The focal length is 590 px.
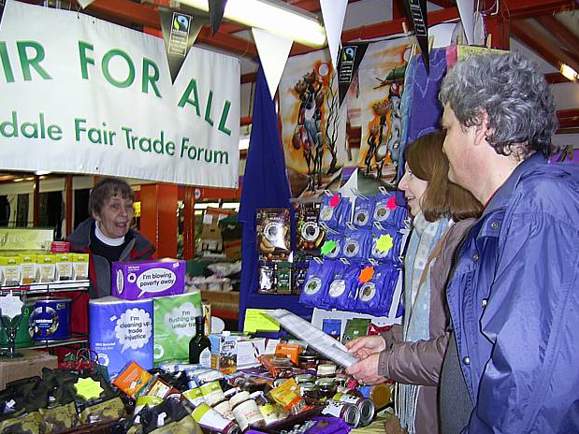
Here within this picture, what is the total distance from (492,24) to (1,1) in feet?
9.75

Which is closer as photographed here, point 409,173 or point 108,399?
point 108,399

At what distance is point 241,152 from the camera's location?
9.82m

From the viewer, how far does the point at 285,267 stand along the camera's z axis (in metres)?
4.17

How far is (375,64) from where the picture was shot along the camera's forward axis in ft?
14.0

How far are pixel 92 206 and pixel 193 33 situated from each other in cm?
160

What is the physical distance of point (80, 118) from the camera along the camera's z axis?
338 centimetres

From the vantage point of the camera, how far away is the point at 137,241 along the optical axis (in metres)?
4.49

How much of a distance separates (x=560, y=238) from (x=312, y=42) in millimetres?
2987

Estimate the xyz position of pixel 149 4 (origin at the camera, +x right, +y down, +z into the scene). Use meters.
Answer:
(-0.87, -1.32, 3.68)

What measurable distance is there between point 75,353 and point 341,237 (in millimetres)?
1792

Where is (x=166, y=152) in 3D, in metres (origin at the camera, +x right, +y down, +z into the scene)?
(-0.79, -0.41, 3.81)

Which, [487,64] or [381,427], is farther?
[381,427]

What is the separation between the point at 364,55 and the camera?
14.2ft

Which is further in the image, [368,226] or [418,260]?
[368,226]

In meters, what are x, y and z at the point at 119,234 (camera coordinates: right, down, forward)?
(-1.26, 0.13, 4.36)

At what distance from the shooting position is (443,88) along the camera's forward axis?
65.4 inches

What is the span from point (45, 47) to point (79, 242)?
1490 millimetres

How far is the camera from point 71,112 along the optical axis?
334 cm

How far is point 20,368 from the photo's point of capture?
2509 millimetres

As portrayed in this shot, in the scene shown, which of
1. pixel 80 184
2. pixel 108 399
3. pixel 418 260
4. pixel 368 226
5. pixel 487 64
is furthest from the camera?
pixel 80 184

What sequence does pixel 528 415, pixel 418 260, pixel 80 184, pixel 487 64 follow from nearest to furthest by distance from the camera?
pixel 528 415, pixel 487 64, pixel 418 260, pixel 80 184

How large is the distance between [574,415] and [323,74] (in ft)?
12.0
